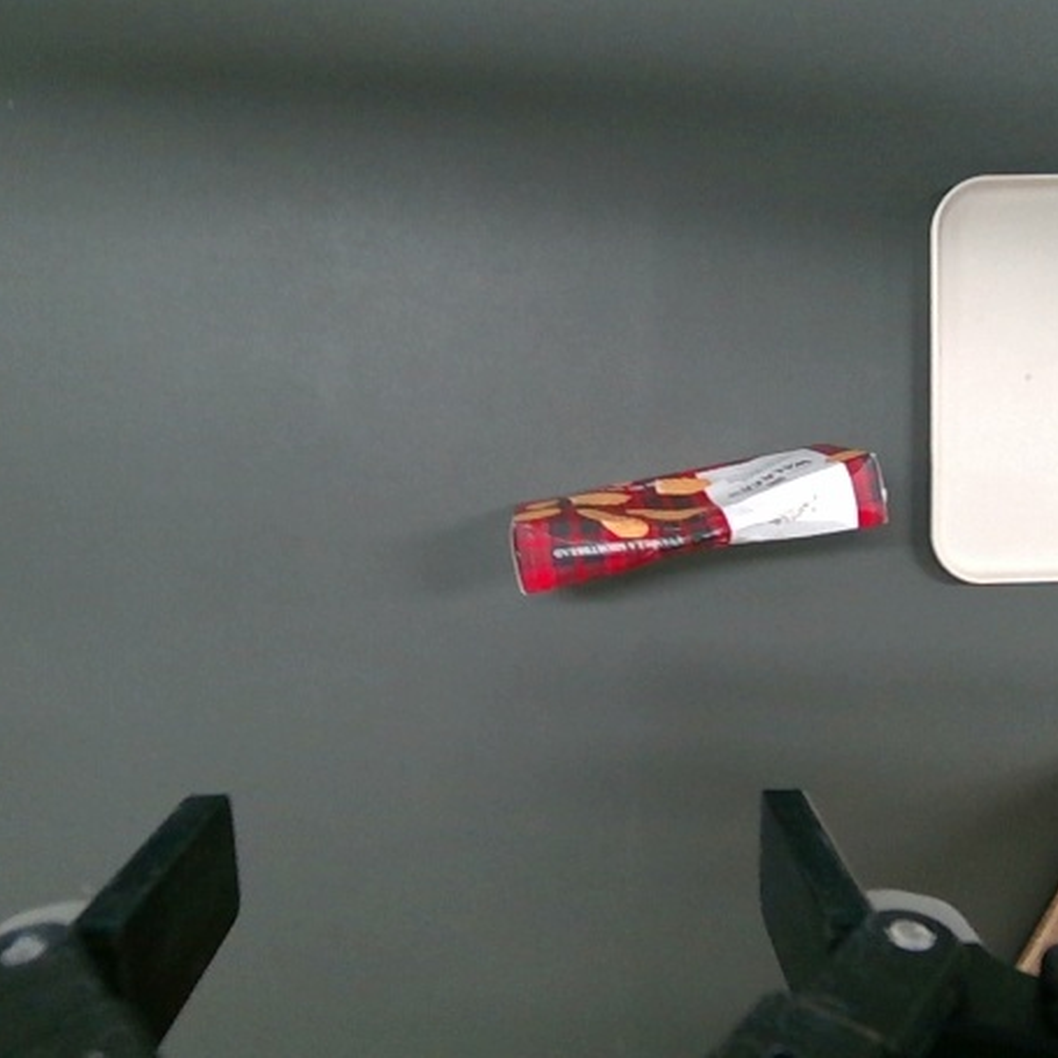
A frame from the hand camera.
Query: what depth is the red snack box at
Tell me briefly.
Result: 49.9 centimetres.
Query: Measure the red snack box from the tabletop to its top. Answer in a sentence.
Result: It's 11.1 centimetres tall.
